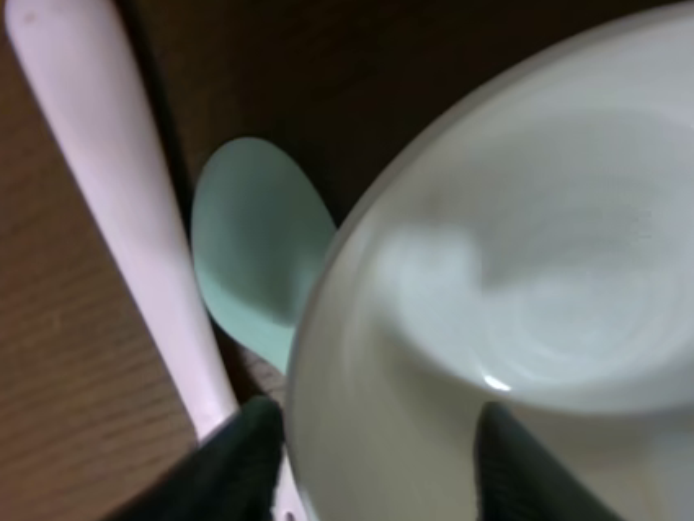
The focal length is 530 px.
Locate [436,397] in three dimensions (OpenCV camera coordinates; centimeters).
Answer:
(2.0, 3.0, 11.4)

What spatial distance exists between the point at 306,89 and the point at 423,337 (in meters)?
0.057

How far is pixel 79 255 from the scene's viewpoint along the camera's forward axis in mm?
126

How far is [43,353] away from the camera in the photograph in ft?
0.449

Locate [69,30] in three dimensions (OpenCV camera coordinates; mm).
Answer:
(-53, -44, 103)

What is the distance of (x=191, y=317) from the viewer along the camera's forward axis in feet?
0.406

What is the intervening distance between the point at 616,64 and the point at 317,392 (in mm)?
77

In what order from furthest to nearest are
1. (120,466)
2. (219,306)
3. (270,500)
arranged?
(120,466) > (219,306) > (270,500)

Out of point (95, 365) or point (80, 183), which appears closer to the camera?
point (80, 183)

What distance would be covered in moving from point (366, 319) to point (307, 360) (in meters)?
0.017

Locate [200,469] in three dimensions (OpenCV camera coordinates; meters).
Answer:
(-0.020, 0.028, 0.074)

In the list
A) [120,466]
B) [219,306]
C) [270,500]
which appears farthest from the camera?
[120,466]

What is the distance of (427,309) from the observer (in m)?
0.110

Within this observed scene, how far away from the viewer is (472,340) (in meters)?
0.115

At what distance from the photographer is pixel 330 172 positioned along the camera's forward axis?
4.51 inches

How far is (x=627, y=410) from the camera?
0.388 ft

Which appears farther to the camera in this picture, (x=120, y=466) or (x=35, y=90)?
(x=120, y=466)

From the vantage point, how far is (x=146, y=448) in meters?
0.146

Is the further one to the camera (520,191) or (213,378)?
(213,378)

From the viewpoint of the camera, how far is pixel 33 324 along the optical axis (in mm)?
134

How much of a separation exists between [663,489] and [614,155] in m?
0.075

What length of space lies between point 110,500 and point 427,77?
0.142 m

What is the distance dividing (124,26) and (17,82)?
0.027 m
